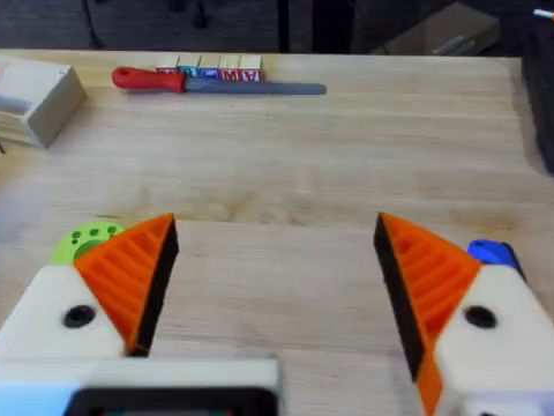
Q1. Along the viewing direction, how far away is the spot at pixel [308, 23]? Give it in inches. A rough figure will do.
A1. Close to 90 in.

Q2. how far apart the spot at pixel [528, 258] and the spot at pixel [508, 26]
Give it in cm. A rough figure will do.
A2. Estimated: 219 cm.

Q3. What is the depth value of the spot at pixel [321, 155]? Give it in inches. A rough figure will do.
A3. The camera is 21 in from the spot at pixel [321, 155].

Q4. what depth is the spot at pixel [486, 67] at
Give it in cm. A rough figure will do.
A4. I'd say 63 cm.

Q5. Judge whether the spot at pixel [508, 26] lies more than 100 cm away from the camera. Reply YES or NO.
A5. YES.

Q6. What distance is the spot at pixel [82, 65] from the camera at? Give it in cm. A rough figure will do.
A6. Depth: 67 cm.

